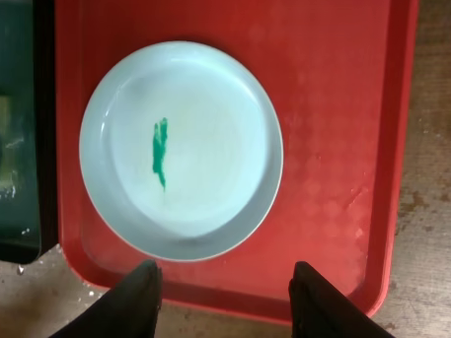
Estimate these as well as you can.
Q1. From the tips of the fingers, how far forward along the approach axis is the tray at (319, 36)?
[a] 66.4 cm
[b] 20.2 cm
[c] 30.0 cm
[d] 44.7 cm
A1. [b]

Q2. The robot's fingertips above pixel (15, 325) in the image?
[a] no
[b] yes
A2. [b]

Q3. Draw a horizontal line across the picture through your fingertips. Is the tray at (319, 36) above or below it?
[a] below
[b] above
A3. [b]

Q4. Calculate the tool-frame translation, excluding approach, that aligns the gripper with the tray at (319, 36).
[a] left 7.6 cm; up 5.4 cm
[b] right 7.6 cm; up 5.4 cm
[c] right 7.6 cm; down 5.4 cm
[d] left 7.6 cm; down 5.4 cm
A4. [b]

